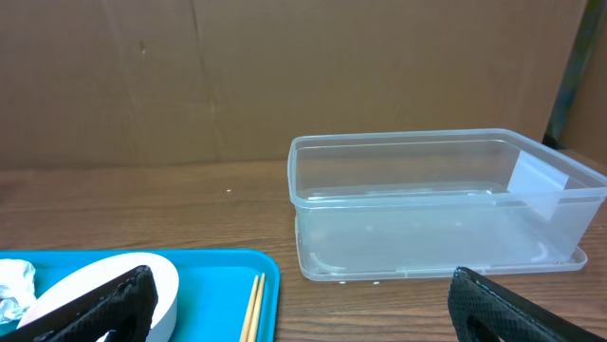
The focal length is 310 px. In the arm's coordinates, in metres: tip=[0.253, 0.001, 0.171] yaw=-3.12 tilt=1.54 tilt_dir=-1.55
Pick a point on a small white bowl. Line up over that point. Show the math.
Small white bowl: pixel (104, 270)
Where the gripper would land: below the image
Offset right in the image ~ -0.197 m
Offset up in the image ~ 0.152 m
Image right, in the arm's axes = (cos(yaw), sin(yaw)) = (cos(-3.12), sin(-3.12)) = (-1.000, -0.022)
Image up, in the arm's axes = (-sin(yaw), cos(yaw)) = (0.022, -1.000)
Move = offset right * image right + offset up * image up = -0.197 * (-1.000, -0.022) + 0.152 * (0.022, -1.000) = (0.200, -0.148) m
New position = tip + move = (0.253, 0.001) + (0.200, -0.148) = (0.453, -0.147) m
Distance to move = sqrt(0.200**2 + (-0.148)**2) = 0.249 m
Lined up already (within 0.02 m)? 0.249 >= 0.02, so no
